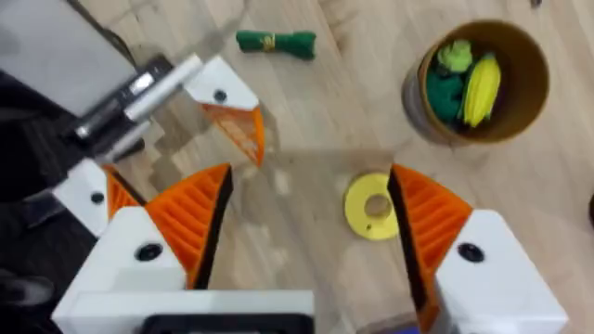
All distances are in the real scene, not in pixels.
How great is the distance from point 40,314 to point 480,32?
1.622 meters

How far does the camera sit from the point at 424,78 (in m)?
0.363

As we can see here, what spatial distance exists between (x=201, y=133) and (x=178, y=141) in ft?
0.108

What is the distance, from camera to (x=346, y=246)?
0.469 metres

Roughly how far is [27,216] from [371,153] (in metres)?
1.279

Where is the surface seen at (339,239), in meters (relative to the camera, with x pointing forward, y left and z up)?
(0.468, -0.053, -0.107)

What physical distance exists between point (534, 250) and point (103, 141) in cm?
54.9

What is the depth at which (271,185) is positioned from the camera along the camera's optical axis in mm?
462

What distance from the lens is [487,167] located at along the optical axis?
0.471m

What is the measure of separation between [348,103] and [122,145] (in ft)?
0.921

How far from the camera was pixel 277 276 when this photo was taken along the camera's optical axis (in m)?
0.468

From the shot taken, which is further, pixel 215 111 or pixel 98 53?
pixel 215 111

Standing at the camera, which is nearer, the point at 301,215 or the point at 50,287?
the point at 301,215

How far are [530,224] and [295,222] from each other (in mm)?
330

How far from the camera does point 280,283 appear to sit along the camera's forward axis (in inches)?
18.46

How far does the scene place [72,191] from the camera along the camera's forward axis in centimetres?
27.0

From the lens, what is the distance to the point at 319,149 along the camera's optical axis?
46.2 cm

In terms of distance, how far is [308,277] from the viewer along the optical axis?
470 mm

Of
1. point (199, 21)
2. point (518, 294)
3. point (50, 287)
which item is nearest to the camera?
point (518, 294)

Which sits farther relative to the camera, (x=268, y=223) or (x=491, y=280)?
(x=268, y=223)

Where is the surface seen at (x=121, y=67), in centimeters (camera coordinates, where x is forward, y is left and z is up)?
(25.1, 13.3, 7.0)

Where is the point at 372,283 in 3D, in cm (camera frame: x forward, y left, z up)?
(47.3, -10.0, -16.9)

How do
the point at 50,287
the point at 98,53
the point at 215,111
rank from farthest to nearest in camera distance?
the point at 50,287
the point at 215,111
the point at 98,53
